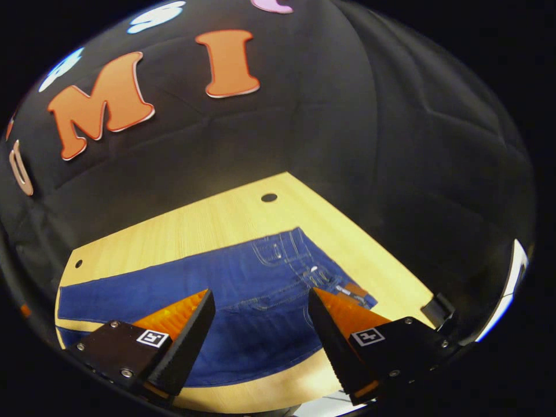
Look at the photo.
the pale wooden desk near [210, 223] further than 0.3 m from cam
Yes.
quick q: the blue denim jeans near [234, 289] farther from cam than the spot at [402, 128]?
No.
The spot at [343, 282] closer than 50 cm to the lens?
Yes.
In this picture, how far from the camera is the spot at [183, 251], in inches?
About 16.3 in.
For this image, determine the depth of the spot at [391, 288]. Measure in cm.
About 27.9 cm.
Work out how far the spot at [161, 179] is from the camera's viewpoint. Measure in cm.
About 48.1 cm.
